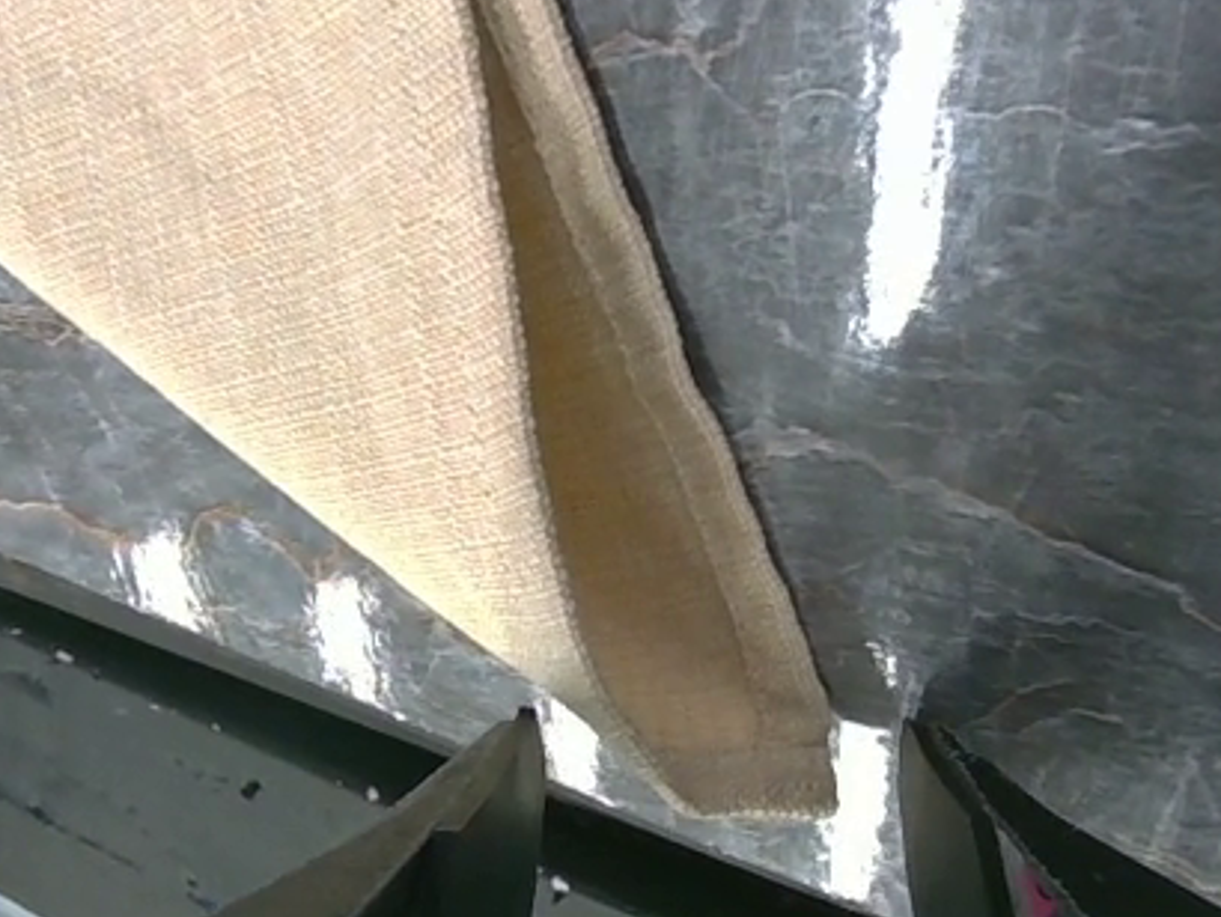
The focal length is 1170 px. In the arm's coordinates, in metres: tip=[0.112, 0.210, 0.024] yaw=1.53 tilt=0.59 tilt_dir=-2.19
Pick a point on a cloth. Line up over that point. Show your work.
Cloth: at (269, 117)
Spot straight below the gripper: (721, 742)
Gap right in the image ≈ -0.066 m
Gap up in the image ≈ 0.070 m
Image right, in the arm's axes = (cos(yaw), sin(yaw)) = (cos(1.53), sin(1.53)) = (0.041, 0.999)
Image up, in the arm's axes = (-sin(yaw), cos(yaw)) = (-0.999, 0.041)
Move = gap right · image right + gap up · image up = -0.066 · (0.041, 0.999) + 0.070 · (-0.999, 0.041) = (-0.073, -0.063) m
Target = tip + move = (0.112, 0.210) + (-0.073, -0.063) = (0.039, 0.147) m
Length of the move = √((-0.073)² + (-0.063)²) = 0.096 m
Lined up before moving (within 0.02 m)? 0.096 ≥ 0.02, so no
